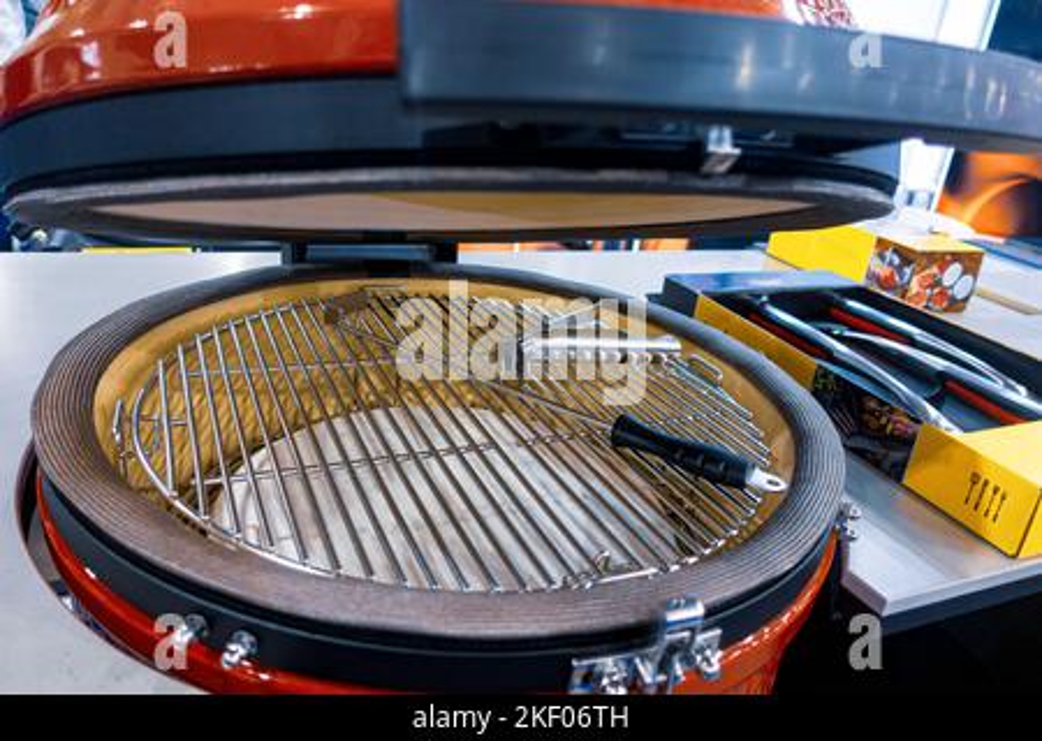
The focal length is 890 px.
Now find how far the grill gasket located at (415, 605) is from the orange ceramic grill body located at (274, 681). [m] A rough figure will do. 0.08
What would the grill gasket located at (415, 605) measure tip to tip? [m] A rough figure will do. 0.45
